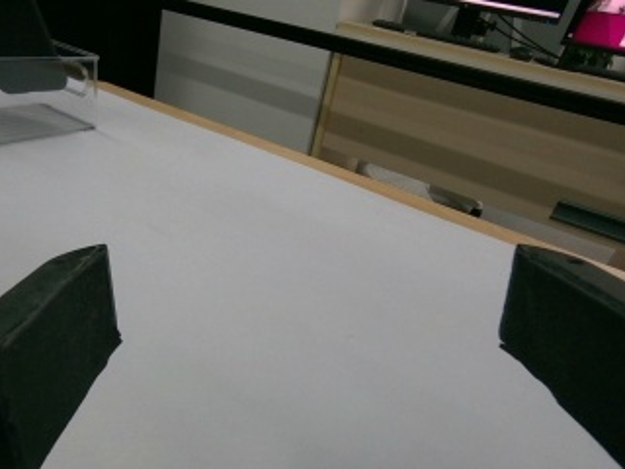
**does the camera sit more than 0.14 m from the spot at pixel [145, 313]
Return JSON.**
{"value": true}

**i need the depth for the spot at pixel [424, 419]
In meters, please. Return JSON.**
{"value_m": 0.20}

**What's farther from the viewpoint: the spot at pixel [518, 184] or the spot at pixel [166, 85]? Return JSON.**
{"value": "spot at pixel [166, 85]"}

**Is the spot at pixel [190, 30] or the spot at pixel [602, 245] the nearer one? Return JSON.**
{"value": "spot at pixel [602, 245]"}

